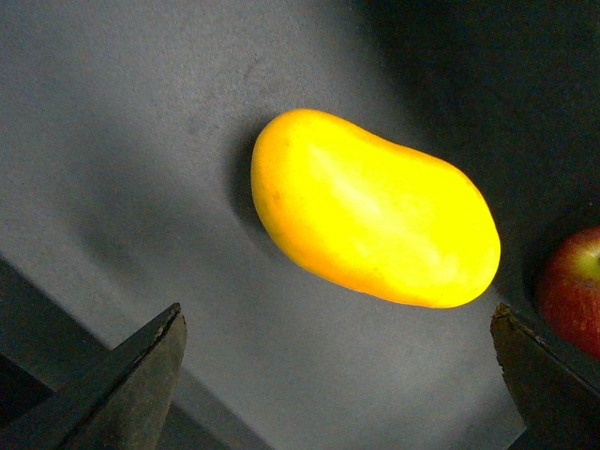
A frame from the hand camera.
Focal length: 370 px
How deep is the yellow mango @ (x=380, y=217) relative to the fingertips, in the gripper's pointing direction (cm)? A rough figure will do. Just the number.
3

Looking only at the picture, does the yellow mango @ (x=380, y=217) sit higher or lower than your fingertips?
higher

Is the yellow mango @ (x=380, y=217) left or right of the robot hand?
right

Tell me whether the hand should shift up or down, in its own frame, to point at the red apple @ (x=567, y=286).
down

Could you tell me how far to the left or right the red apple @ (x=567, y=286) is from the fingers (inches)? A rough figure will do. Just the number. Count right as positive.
5

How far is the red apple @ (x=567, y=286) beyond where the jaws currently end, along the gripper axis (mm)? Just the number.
72

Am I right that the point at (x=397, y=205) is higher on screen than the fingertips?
yes

